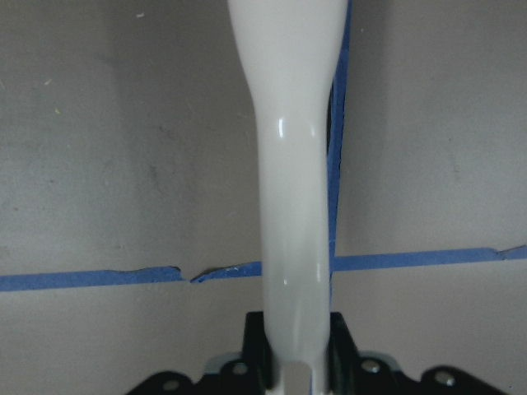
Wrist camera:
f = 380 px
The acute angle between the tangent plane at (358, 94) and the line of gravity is 90 deg.
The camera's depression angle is 68 deg.
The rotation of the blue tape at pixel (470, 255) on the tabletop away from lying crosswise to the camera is 0 deg.
